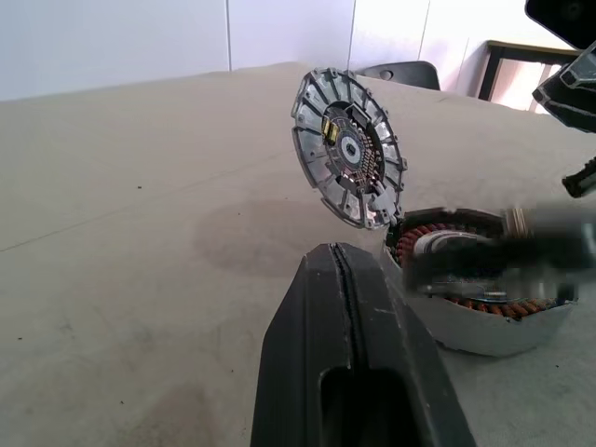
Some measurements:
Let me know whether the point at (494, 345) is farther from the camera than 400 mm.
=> no
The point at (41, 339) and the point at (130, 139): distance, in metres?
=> 0.257
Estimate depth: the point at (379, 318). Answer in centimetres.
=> 6.5
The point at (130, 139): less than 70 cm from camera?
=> yes
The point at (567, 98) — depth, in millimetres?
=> 129
